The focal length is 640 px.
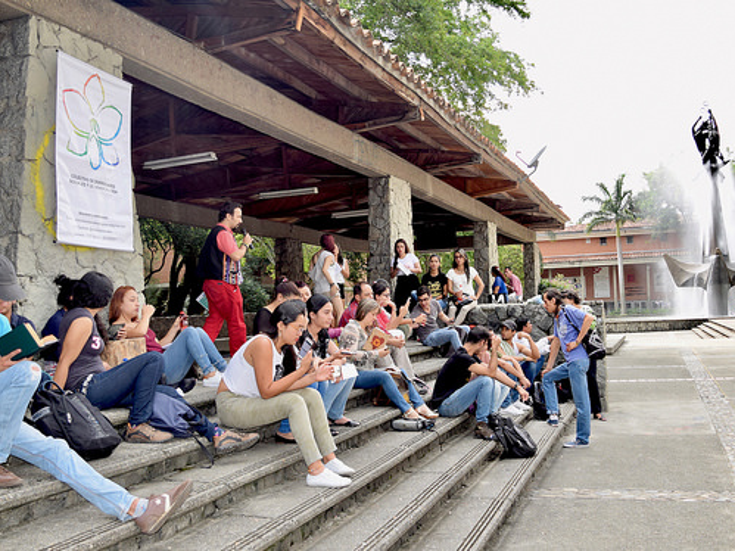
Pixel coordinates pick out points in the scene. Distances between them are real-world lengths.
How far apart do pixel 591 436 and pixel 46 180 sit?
6.16 metres

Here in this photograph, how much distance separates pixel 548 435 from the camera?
684 cm

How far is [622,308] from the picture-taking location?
43.6 metres

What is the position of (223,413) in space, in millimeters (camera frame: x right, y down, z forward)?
(-958, 914, 4250)

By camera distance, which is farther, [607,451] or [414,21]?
[414,21]

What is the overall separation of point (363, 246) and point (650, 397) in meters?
11.1

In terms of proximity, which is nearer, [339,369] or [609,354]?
[339,369]

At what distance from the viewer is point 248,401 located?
4.16 metres

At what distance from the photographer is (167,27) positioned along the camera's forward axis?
6.07 metres

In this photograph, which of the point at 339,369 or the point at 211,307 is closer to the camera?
the point at 339,369

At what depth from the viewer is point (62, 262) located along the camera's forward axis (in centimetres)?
446

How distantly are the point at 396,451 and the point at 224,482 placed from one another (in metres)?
1.74

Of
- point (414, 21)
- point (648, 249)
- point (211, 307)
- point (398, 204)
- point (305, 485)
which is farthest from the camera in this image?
point (648, 249)

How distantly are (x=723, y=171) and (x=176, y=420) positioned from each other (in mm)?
31794

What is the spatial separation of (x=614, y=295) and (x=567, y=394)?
134 feet

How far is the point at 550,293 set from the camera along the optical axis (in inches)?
303

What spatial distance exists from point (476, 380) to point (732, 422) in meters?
3.49

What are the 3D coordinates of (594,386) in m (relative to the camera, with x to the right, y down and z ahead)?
(2.88, 1.41, 8.17)

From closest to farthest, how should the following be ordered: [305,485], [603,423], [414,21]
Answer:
1. [305,485]
2. [603,423]
3. [414,21]

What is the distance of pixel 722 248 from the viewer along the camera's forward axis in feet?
96.1

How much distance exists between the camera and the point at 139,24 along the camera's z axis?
17.4ft

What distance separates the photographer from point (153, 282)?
2094 centimetres

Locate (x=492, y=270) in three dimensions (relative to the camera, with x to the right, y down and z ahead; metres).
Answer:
(2.45, -0.10, 12.60)
